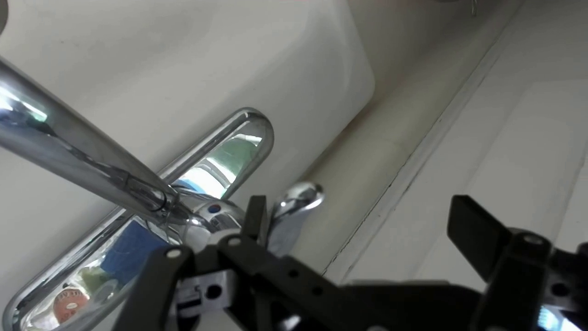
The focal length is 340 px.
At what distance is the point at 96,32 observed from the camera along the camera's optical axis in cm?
40.2

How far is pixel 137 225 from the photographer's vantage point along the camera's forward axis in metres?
0.259

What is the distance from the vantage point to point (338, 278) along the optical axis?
300mm

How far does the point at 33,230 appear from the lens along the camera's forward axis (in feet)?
0.811

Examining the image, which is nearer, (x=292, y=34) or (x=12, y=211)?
(x=12, y=211)

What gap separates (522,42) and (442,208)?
292mm

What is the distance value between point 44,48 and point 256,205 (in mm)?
379

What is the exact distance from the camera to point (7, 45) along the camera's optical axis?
357mm

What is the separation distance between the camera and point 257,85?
331 mm

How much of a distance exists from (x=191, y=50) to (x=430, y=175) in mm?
330

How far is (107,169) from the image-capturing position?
17.4 centimetres

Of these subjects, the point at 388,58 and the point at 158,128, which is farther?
the point at 388,58

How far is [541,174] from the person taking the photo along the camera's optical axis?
0.297 m

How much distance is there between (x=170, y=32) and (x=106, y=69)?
0.093 meters

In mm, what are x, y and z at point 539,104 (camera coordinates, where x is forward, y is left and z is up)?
(356, -257, 67)

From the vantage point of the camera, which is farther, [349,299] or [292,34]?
[292,34]

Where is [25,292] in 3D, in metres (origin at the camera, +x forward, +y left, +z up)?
(0.230, 0.185, -0.085)
